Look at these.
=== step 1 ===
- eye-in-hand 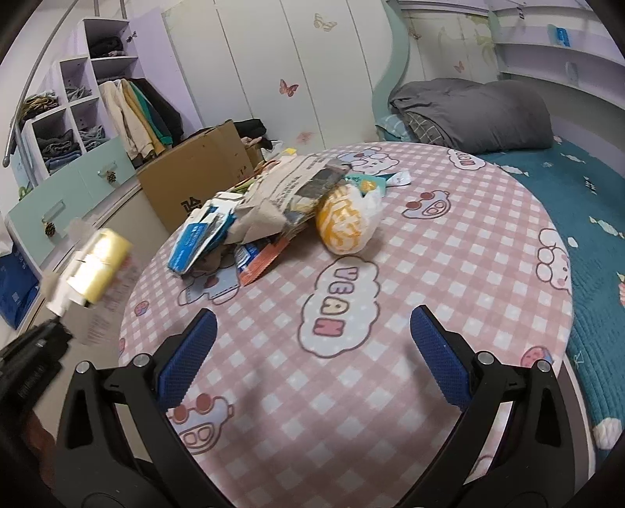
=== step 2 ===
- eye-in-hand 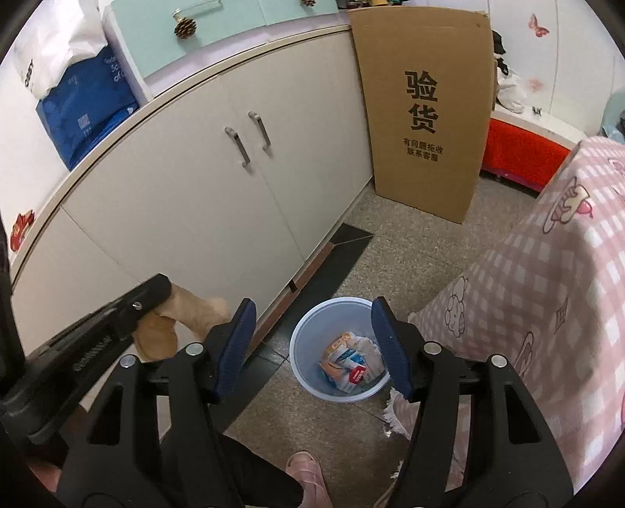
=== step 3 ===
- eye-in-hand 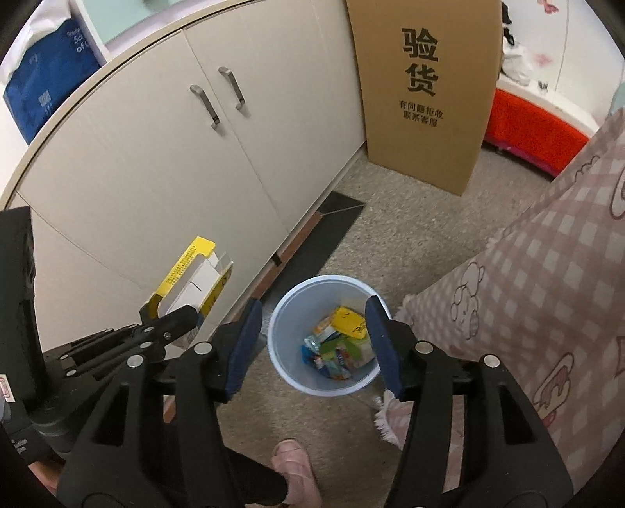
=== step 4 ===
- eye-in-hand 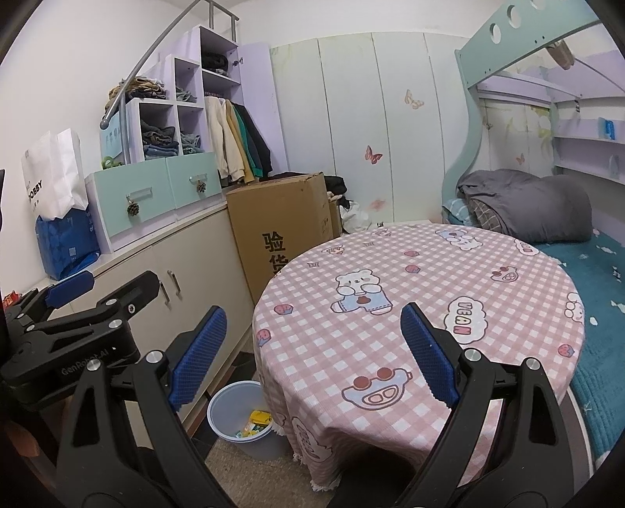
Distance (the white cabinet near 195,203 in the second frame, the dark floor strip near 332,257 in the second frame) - 0.61 m
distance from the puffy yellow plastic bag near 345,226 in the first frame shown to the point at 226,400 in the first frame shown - 0.16 m
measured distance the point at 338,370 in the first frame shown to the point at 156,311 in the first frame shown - 0.22 m
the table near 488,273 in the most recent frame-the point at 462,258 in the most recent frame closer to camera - the table near 488,273 in the most recent frame
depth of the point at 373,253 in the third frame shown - 0.78 m
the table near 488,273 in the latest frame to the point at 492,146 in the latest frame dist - 1.60 m
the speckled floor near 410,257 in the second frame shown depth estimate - 0.87 m
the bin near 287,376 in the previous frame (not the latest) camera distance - 0.40 m
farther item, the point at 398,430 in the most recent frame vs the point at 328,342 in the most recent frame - the point at 328,342 in the most recent frame
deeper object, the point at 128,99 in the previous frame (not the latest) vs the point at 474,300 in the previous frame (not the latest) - the point at 128,99 in the previous frame (not the latest)
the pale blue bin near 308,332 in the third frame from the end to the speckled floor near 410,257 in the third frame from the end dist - 0.51 m
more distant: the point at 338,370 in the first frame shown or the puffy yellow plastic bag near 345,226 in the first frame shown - the puffy yellow plastic bag near 345,226 in the first frame shown
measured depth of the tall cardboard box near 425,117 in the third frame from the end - 0.66 m
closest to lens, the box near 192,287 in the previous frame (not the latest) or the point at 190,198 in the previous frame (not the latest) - the box near 192,287 in the previous frame (not the latest)
